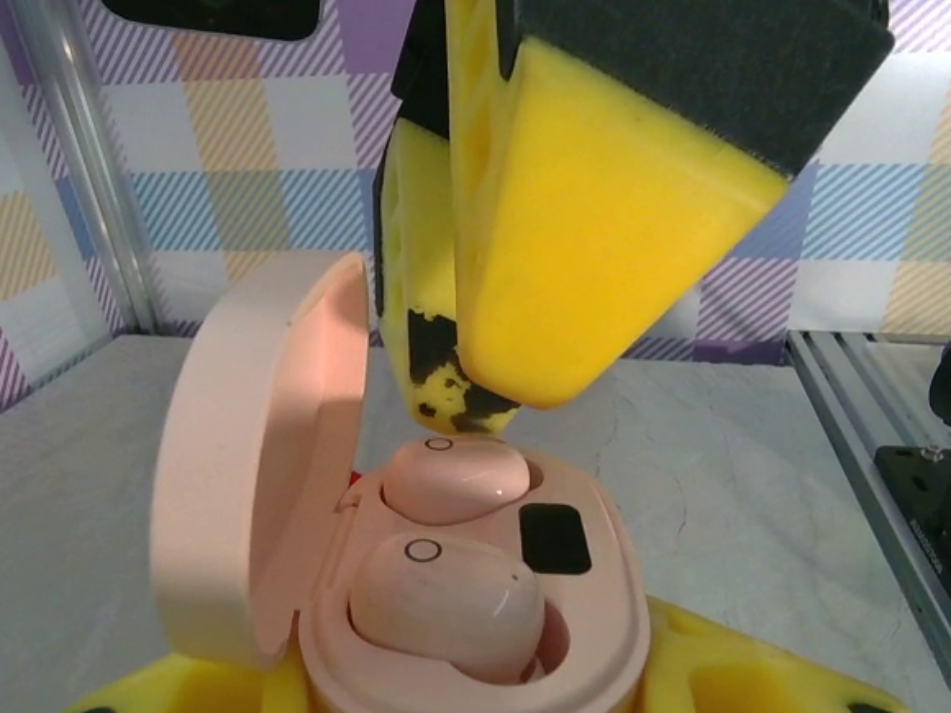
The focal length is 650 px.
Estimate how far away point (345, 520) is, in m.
0.084
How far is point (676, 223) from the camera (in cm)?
7.0
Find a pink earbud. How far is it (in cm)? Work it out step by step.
Position in the image: (446, 599)
Endpoints: (360, 571), (542, 632)
Size in pixels = sqrt((542 - 360)^2 + (632 - 571)^2) = 192 px
Actual size: about 2.0 cm
Depth = focal length * actual size / size in pixels = 650 * 2.0 / 192 = 6.8 cm
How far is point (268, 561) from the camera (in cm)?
7.0
